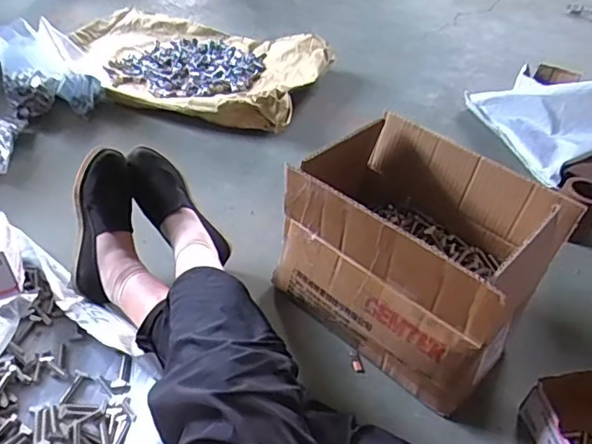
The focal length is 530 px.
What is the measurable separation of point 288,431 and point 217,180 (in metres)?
0.748

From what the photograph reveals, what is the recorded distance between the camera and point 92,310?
0.818m

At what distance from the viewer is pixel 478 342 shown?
658 millimetres

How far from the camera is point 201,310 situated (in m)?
0.616

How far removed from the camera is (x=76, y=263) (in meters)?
0.854

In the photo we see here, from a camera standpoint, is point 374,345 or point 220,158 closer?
point 374,345

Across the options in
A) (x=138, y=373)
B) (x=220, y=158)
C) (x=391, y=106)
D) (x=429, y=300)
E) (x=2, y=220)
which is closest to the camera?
(x=429, y=300)

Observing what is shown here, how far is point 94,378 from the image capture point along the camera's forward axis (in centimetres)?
75.6

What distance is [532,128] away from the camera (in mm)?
1386

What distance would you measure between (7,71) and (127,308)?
2.481 ft

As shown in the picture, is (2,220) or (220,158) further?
(220,158)

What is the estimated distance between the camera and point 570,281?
102.9cm

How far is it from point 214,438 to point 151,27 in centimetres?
152.9

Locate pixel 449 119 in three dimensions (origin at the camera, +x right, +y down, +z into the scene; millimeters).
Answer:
(431, -289, 1508)

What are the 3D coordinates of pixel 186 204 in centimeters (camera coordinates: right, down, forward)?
(-18.2, -2.8, 86.2)

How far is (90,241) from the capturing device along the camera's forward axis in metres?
0.820

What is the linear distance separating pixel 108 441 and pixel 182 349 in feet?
0.751

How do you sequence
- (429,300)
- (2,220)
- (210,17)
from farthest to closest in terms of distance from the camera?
(210,17), (2,220), (429,300)

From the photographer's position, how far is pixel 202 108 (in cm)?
127.8

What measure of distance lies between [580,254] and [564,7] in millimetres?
1665

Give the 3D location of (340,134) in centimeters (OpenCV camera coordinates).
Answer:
(11.7, -23.5, 141.6)

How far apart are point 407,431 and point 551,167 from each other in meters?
0.805

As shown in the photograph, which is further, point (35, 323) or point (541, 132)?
point (541, 132)
